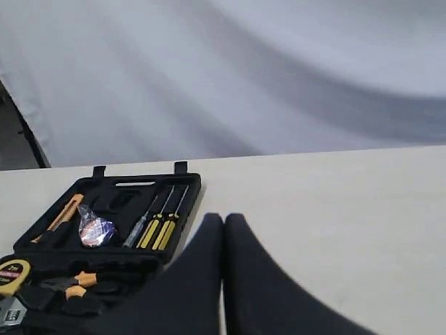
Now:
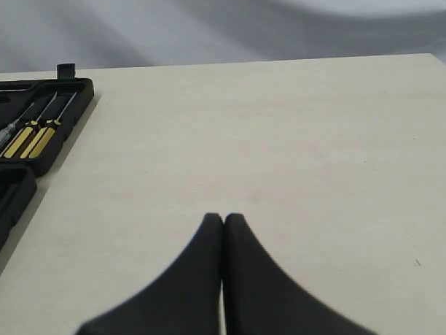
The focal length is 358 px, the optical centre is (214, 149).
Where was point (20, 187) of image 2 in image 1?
[154, 276]
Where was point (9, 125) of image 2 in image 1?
[142, 217]
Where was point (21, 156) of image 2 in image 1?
[153, 247]
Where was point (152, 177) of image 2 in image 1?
hidden
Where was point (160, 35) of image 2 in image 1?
[252, 120]
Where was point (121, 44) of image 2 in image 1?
[219, 128]
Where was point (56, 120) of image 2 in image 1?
[175, 214]
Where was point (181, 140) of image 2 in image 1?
[275, 234]
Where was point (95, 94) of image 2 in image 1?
[201, 186]
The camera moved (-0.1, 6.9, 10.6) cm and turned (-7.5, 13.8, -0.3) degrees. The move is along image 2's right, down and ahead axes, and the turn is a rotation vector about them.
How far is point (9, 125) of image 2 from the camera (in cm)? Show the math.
Match in image 1: (142, 217)
Lens distortion: small
Corrected for the turn = (142, 217) rotated by (7.5, -13.8, 0.3) degrees = (48, 172)
Parallax in y = 172 − 125 = 47 px
Pixels from centre = 172 − 149 = 23 px
Depth = (focal length × move down − pixels from centre × move ahead) / parallax = (358 × 6.9 − 23 × 10.6) / 47 = (2470.2 − 243.8) / 47 = 2226.4 / 47 = 47.4 cm
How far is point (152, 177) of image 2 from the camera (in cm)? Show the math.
Match in image 1: hidden, so can't triangulate
Depth ≈ 40.7 cm
